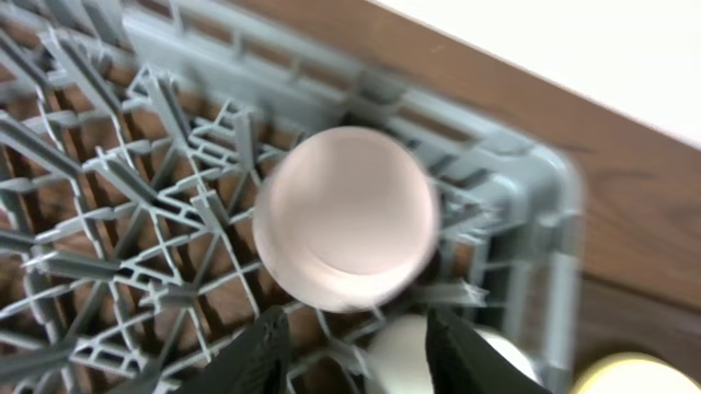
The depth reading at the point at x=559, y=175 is 24.0 centimeters.
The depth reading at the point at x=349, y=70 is 22.2 centimeters.
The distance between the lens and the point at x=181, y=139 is 25.8 centimeters.
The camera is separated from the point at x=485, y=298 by 27.8 centimeters.
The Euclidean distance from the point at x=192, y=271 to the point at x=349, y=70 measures 17.4 centimeters.
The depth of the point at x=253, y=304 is 25.1 centimeters.
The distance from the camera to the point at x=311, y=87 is 23.9 centimeters.
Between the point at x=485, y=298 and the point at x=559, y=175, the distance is 10.8 centimeters.
